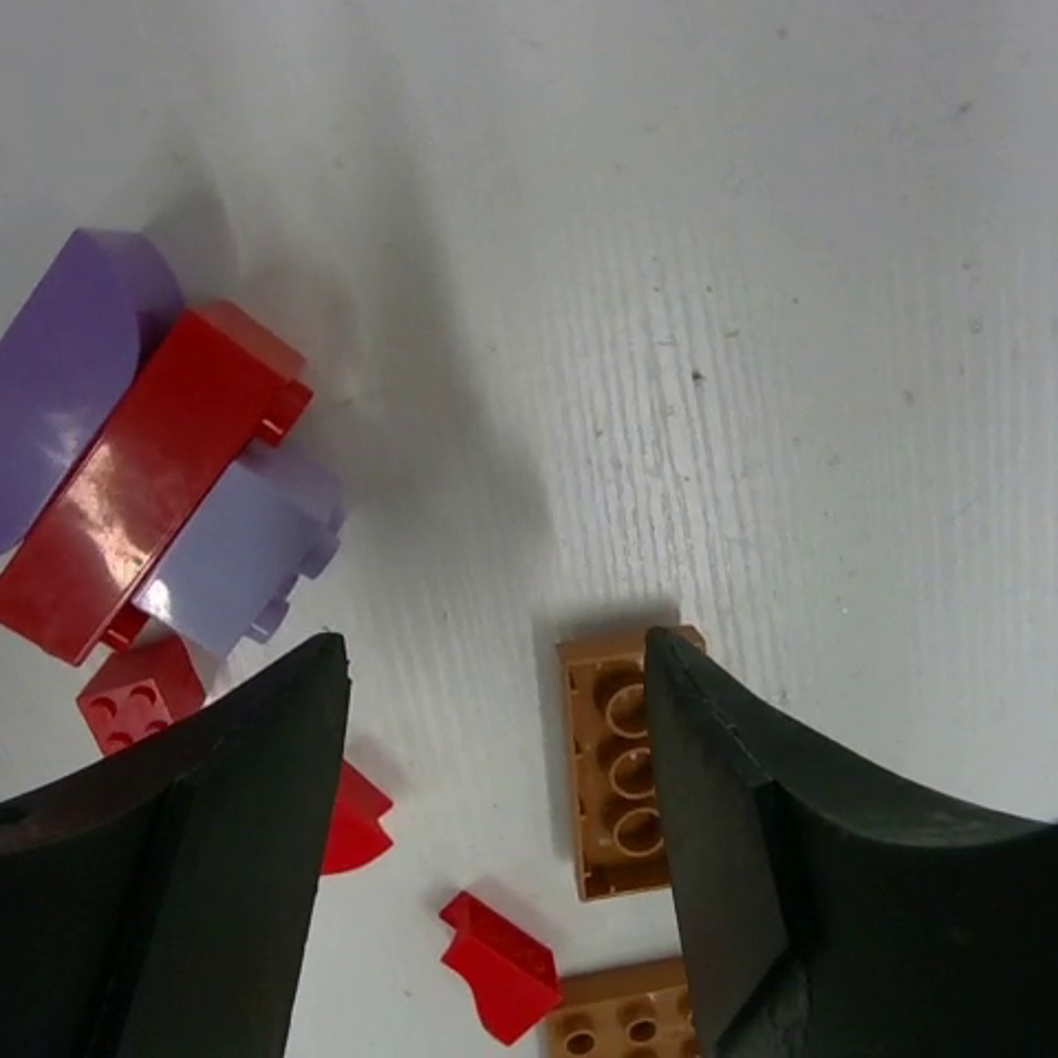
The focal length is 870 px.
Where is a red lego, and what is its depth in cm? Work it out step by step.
Position in the image: (508, 968)
Edge pixels: (446, 908), (542, 1017)
Size in the image = √((542 - 446)² + (1017 - 908)²) = 145 px
Physical size ≈ 3.5 cm
Depth = focal length × physical size / size in the image = 870 × 3.5 / 145 = 21.0 cm
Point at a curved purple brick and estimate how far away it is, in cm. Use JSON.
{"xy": [106, 303], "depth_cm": 13.3}
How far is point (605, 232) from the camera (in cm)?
17.0
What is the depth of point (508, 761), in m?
0.204
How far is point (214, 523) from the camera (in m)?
0.146
